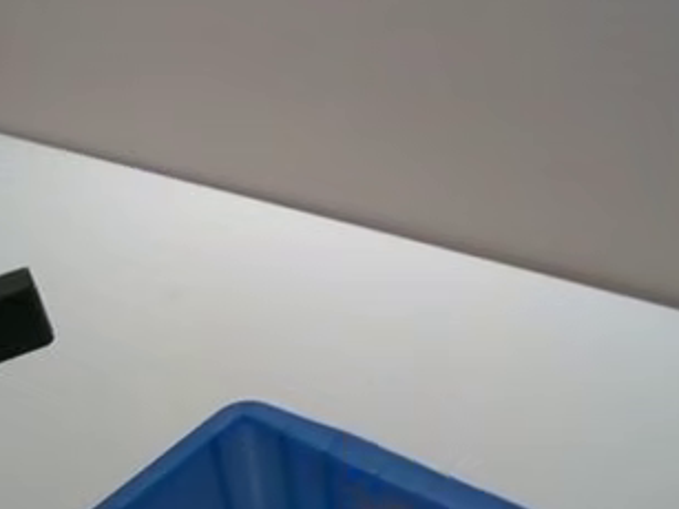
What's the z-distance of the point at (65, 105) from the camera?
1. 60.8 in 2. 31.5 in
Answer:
2.
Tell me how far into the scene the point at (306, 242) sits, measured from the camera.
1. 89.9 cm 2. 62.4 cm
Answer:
2.
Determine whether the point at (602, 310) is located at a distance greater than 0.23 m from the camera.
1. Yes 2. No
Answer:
1.
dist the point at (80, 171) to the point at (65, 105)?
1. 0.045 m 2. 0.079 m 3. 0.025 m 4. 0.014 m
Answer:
2.
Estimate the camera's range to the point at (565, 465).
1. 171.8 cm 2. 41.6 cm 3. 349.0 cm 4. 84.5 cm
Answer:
2.
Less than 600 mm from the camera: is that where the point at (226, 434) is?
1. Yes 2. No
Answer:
1.
